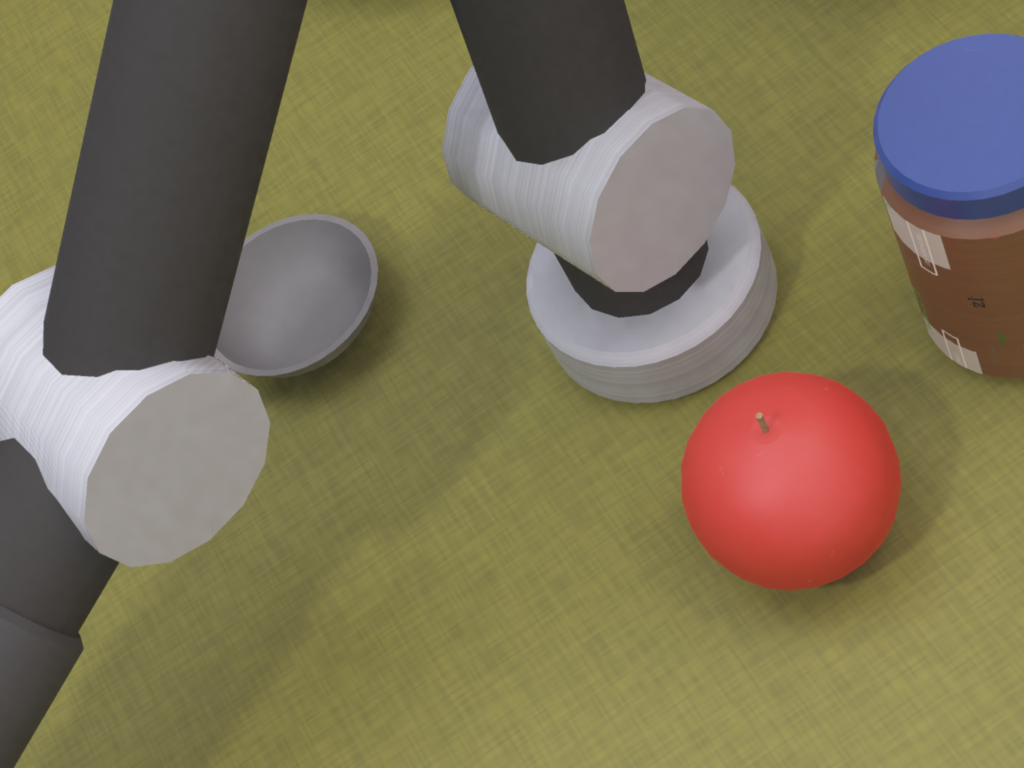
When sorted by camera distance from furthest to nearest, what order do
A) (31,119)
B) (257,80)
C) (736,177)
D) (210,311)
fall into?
(31,119), (736,177), (210,311), (257,80)

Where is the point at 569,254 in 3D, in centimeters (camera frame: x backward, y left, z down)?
(-77.4, -2.1, -4.6)

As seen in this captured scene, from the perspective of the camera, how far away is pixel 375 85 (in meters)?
0.998

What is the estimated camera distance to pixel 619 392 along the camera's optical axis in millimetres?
849

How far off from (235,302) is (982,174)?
0.355 m

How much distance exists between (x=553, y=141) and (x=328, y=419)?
20.2cm

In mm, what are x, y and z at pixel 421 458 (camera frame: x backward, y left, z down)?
(-878, 36, 30)

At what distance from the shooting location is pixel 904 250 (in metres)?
0.770

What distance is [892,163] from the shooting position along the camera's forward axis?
28.76 inches

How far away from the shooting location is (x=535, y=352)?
2.909 ft

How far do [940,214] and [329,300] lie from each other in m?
0.304

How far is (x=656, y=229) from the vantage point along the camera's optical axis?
30.70 inches

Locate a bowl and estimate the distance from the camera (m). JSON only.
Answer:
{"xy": [298, 296], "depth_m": 0.941}

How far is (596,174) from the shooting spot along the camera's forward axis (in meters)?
0.750

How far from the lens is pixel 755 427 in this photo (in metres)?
0.747

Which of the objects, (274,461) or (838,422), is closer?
(838,422)

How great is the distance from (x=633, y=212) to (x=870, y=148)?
6.34 inches

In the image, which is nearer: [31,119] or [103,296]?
[103,296]
